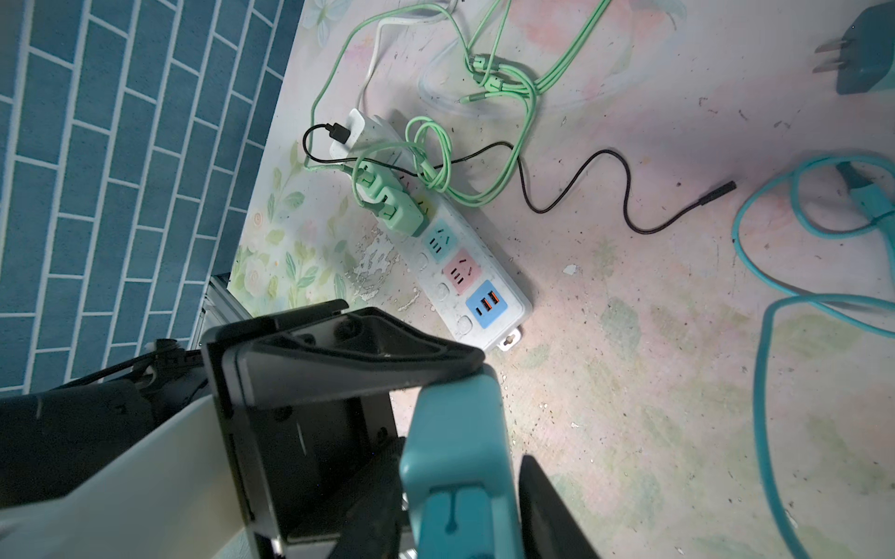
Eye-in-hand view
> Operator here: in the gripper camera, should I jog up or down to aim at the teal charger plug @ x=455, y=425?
up
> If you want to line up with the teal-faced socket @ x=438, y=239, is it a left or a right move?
left
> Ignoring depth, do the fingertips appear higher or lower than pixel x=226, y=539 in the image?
higher
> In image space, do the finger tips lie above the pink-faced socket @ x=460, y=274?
no
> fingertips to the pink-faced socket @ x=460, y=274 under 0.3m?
yes
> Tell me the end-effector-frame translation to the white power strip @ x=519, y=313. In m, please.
right: 0.06m; down: 0.06m; forward: 0.19m
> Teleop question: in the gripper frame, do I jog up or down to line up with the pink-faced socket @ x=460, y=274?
down
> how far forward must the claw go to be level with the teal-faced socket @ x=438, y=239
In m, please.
0.27m
